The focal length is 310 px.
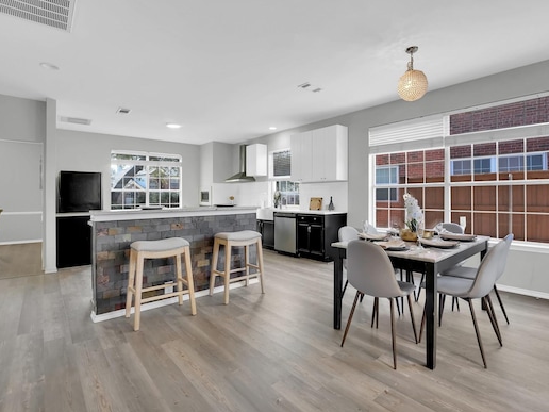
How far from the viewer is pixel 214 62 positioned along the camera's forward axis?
346cm

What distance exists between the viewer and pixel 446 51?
309cm

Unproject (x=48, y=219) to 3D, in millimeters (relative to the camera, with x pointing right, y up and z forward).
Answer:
(-3472, -209, 4844)

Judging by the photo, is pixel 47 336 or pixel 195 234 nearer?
pixel 47 336

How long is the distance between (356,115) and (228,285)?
371cm

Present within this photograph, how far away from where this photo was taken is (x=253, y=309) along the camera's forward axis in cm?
325

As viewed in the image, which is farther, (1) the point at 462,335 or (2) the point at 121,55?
(2) the point at 121,55

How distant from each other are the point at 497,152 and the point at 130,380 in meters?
4.57

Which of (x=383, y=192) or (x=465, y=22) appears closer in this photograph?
(x=465, y=22)

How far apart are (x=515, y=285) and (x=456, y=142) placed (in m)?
1.95

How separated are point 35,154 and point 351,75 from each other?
26.7 feet

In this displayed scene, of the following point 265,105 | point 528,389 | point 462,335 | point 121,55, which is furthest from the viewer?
point 265,105

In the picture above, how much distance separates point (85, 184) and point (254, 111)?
11.1ft

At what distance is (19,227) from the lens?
306 inches

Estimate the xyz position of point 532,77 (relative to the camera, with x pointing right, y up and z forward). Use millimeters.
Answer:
(3001, 1495, 3407)

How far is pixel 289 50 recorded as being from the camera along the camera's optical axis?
3148mm

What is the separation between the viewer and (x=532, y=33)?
2.75 metres

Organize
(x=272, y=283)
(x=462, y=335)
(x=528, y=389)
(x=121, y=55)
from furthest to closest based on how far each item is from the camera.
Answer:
(x=272, y=283)
(x=121, y=55)
(x=462, y=335)
(x=528, y=389)

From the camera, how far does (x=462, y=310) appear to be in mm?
3125

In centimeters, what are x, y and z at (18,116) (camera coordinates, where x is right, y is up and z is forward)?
(-394, 139, 484)

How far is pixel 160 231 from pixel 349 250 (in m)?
2.13

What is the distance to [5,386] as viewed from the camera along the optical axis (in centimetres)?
200

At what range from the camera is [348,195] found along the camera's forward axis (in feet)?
18.2
